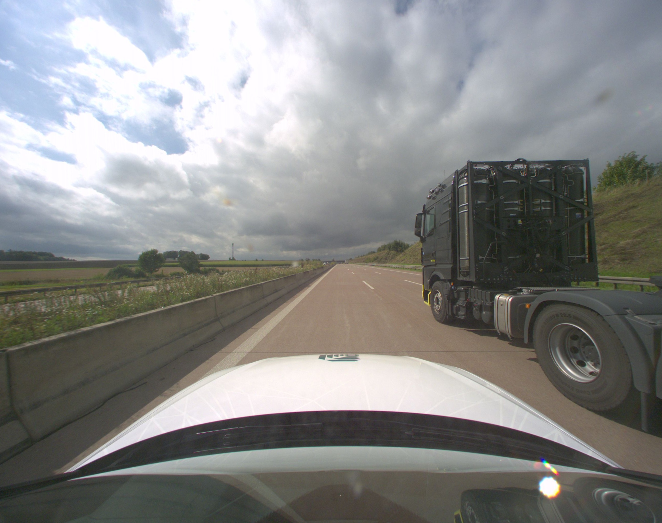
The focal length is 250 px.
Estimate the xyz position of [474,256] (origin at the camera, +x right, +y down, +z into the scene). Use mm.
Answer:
(2565, -62, 4586)

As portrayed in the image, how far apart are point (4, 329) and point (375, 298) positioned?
934cm

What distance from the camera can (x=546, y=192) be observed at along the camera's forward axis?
3745mm

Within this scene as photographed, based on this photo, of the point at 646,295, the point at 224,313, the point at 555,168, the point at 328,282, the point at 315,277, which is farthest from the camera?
the point at 315,277

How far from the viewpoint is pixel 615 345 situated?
220cm

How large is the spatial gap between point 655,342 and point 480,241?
8.96 feet

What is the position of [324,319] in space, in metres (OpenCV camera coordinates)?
(-0.30, 1.57, 6.58)

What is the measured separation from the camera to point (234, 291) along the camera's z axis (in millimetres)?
6838

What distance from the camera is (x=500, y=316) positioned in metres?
4.14

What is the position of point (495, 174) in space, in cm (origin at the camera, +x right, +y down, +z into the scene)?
(255, -135, 396)

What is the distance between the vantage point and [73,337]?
2.69 meters

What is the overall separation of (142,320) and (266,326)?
273 centimetres

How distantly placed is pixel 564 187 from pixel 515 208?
119 centimetres

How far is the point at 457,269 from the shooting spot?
5.22 m

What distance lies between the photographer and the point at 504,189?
3.80m

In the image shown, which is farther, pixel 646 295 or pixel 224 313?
pixel 224 313

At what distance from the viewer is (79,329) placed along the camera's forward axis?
2.85m

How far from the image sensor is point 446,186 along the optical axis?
5.75m

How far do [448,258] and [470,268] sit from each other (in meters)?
0.99

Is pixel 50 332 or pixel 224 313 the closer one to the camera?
pixel 50 332

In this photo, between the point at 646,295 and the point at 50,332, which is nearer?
the point at 50,332

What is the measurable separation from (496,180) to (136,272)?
8683cm

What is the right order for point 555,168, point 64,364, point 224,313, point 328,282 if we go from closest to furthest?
point 64,364 → point 555,168 → point 224,313 → point 328,282
